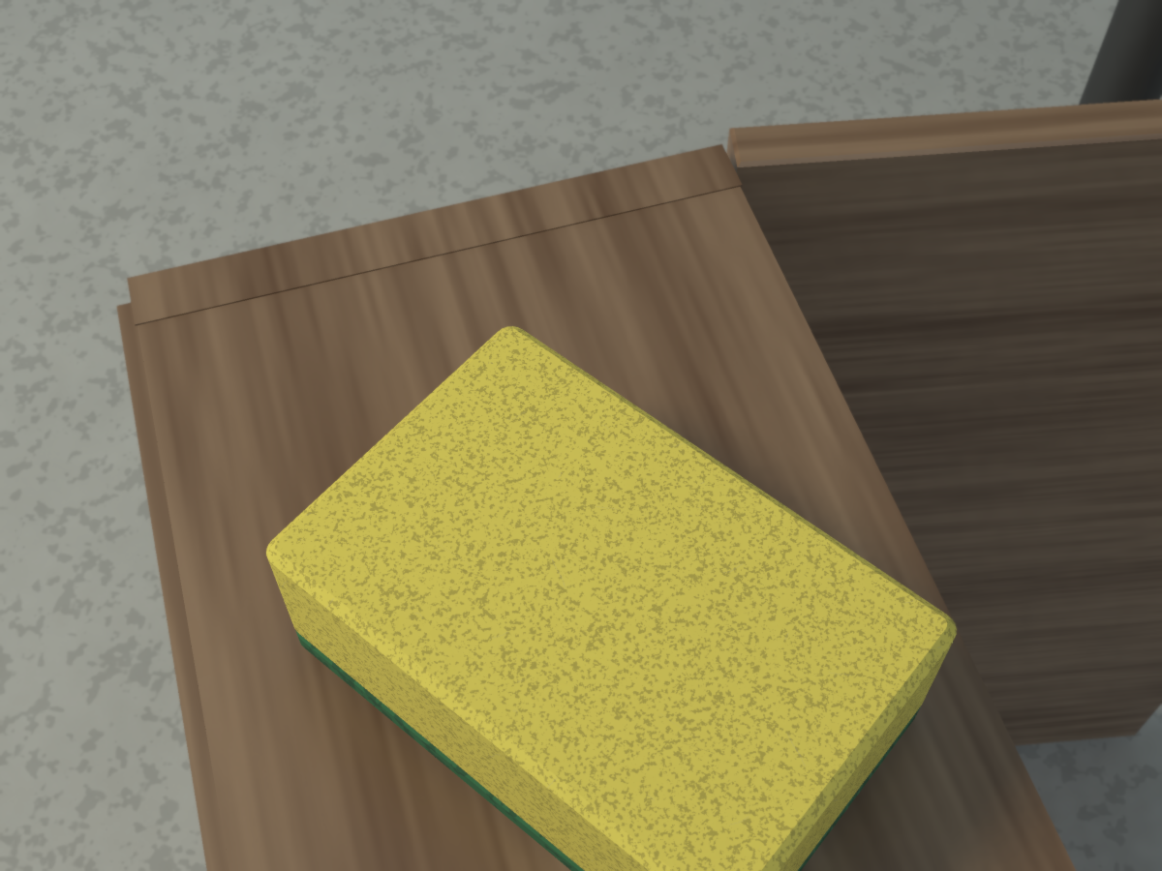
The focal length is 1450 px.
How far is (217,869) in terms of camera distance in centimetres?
26.8

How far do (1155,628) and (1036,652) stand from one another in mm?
51

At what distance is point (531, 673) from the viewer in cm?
24.8

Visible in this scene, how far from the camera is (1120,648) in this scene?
64.8 centimetres

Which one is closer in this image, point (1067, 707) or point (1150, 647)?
point (1150, 647)

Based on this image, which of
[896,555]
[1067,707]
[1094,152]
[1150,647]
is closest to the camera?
[896,555]

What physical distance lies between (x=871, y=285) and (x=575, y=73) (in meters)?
0.650

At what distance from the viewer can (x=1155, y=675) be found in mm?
678

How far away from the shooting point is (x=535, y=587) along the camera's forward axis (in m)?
0.257

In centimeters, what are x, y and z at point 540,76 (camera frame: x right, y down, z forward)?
(-2.8, -25.3, 101.7)

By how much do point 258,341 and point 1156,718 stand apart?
1.923 feet

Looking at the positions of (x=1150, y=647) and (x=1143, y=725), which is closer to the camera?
(x=1150, y=647)

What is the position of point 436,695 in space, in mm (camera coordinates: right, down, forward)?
(-25, 45, 247)

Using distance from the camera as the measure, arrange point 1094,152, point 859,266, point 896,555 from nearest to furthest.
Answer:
point 896,555
point 1094,152
point 859,266

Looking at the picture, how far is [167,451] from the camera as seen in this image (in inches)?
12.56

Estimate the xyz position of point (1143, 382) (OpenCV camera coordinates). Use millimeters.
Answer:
(182, -17, 467)

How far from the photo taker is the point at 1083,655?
651 millimetres

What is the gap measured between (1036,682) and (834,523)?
0.409m

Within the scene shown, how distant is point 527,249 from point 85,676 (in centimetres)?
51.6

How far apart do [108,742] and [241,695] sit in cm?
50.5

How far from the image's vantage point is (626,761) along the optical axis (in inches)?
9.41

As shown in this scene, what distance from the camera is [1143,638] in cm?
64.1
